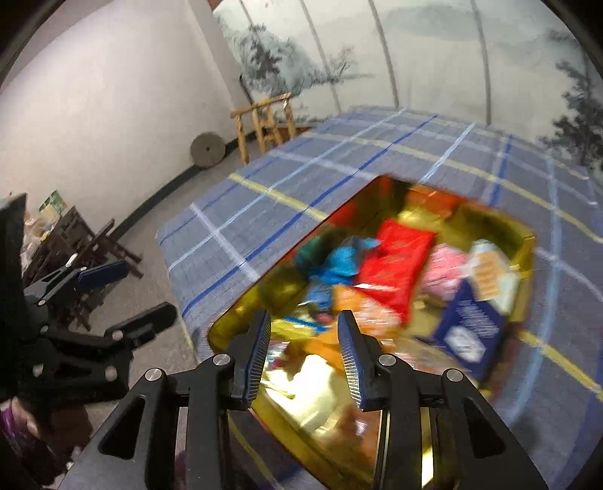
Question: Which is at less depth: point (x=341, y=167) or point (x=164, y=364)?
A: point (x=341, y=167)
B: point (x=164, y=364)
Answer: A

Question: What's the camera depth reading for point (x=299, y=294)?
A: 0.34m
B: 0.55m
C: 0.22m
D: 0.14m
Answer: C

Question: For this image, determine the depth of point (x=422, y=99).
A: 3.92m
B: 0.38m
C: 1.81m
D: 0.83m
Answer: D

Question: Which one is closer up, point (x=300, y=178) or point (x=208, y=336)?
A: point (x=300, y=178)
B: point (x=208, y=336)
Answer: B

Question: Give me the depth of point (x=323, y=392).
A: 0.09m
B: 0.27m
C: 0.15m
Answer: C

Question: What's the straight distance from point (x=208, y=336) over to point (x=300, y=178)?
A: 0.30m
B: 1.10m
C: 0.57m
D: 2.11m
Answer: A

